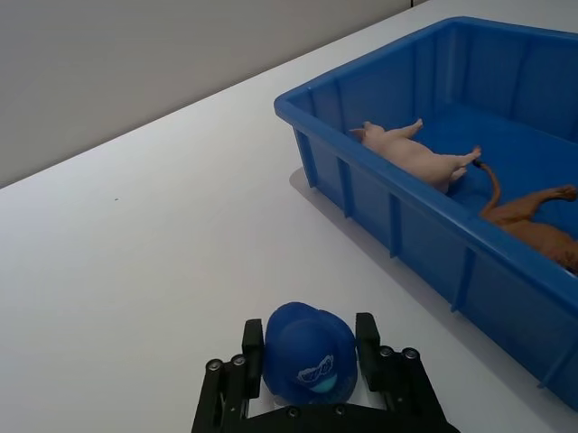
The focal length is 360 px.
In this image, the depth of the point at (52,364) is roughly 195 millimetres.
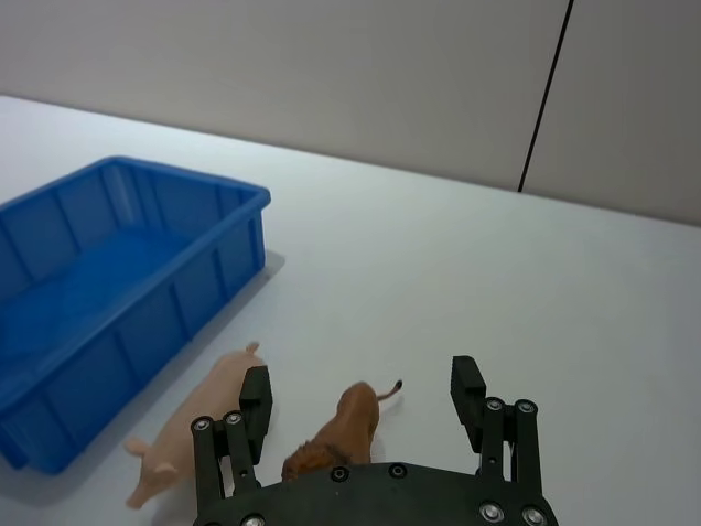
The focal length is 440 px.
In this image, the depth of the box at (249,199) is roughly 362 millimetres.
